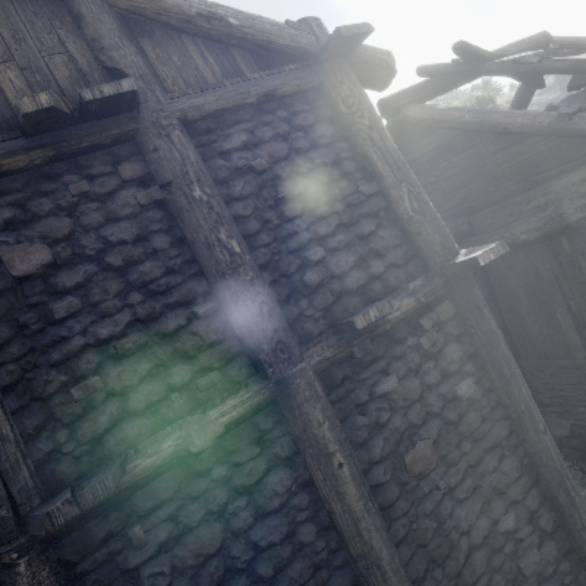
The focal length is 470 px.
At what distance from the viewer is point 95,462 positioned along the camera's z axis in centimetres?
390

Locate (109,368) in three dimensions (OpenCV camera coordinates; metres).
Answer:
(-1.57, 0.62, 4.05)

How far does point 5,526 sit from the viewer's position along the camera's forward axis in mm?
3524

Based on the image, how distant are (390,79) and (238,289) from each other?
142 inches

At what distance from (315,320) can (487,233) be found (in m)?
5.42

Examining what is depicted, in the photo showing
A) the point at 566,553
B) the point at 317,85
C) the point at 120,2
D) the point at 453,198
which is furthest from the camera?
the point at 453,198

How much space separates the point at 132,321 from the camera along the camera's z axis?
165 inches

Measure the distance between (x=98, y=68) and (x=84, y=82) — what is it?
22cm

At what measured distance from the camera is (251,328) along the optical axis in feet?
14.6

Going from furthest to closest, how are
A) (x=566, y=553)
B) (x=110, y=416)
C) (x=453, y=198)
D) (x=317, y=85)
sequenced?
1. (x=453, y=198)
2. (x=566, y=553)
3. (x=317, y=85)
4. (x=110, y=416)

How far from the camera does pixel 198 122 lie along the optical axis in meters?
4.75

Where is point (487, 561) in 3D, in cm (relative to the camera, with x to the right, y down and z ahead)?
(205, 281, 539)

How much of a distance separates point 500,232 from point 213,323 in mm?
6227

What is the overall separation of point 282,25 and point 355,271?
3016 mm

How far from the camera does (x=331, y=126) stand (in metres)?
5.43

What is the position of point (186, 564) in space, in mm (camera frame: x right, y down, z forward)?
(-873, 2183, 4076)

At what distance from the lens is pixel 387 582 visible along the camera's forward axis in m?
4.58

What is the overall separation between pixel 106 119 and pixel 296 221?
7.02ft

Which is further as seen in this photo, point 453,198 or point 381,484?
point 453,198

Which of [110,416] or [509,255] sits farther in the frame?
[509,255]

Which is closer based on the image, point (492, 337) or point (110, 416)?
point (110, 416)

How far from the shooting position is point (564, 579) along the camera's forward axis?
5.79m

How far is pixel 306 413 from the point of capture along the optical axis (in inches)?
177
